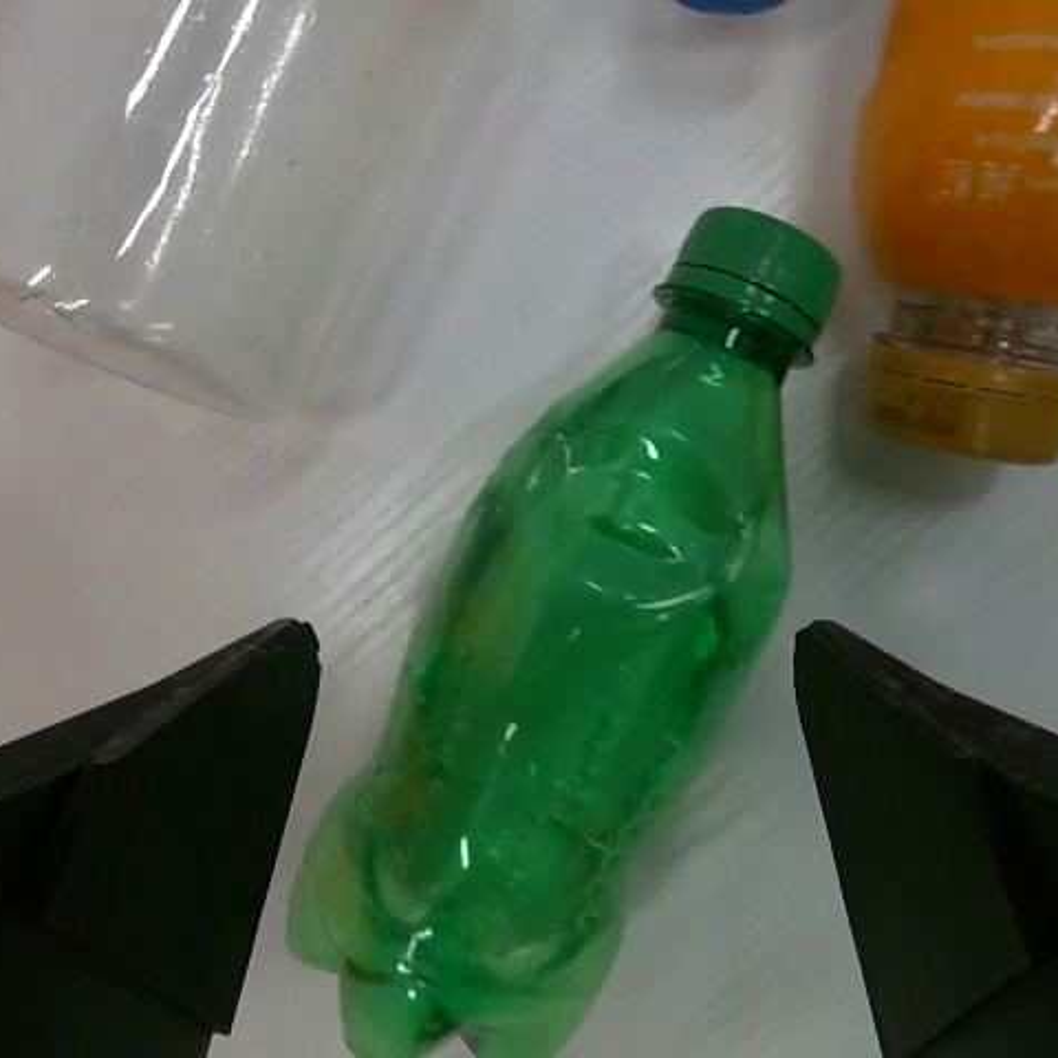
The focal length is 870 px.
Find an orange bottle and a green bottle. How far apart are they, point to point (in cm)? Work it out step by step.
Orange bottle: pixel (1052, 142), depth ~ 13.1 cm
Green bottle: pixel (596, 627), depth ~ 14.2 cm
Gap in the image plane ~ 10.3 cm
Depth gap = 14.2 - 13.1 = 1.1 cm
Straight-line distance = sqrt(gap in the image plane**2 + depth gap**2) = sqrt(10.3**2 + 1.1**2) = 10.4 cm
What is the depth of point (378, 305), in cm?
19.4
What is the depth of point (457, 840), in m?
0.14
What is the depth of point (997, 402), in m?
0.15
